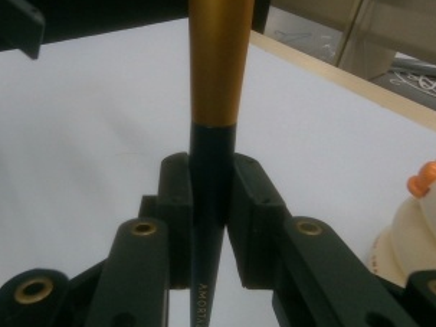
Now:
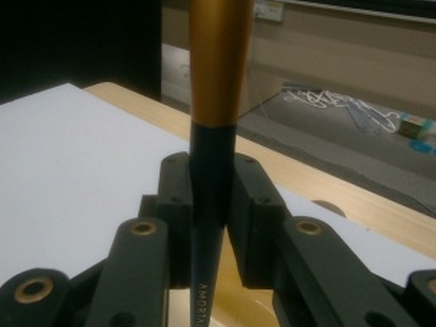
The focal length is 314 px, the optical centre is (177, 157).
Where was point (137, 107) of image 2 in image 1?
[269, 49]
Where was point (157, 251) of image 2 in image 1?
on the gripper
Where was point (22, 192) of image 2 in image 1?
[170, 108]
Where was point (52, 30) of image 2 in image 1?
out of view
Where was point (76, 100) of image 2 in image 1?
hidden
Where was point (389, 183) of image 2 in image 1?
out of view
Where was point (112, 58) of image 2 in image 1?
hidden
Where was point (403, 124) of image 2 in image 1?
out of view
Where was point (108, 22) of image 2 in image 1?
out of view
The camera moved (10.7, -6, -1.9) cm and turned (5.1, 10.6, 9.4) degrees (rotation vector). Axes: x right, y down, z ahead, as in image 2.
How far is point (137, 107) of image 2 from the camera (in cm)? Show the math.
Same point in image 1: (269, 49)
Lens distortion: small
With the camera's turn undone = (269, 49) rotated by (-5.1, -10.6, -9.4) degrees = (192, 74)
Shift in x = 192 - 137 = 55 px
Pixels from centre = 192 - 177 = 15 px
Depth = (focal length * move right - pixels from centre * move ahead) / shift = (314 * 10.7 - 15 * (-1.9)) / 55 = (3359.8 - (-28.5)) / 55 = 3388.3 / 55 = 61.6 cm
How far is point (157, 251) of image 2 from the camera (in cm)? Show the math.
Same point in image 1: it moves with the camera, so can't triangulate
Estimated depth ~ 6.2 cm
